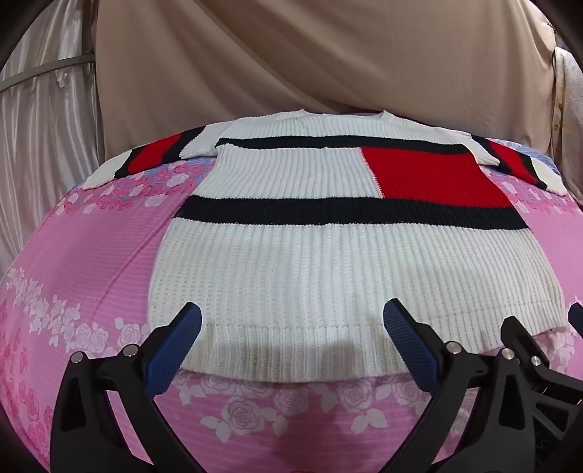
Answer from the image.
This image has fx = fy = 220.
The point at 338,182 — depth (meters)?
Approximately 0.252 m.
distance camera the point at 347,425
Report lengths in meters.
Looks like 0.093 m.
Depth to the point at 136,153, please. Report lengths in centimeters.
43.2 cm from the camera.
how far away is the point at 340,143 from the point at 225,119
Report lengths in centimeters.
Around 37.5 cm, point to point.
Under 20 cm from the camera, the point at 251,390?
Yes.
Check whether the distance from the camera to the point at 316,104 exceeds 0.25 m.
Yes.
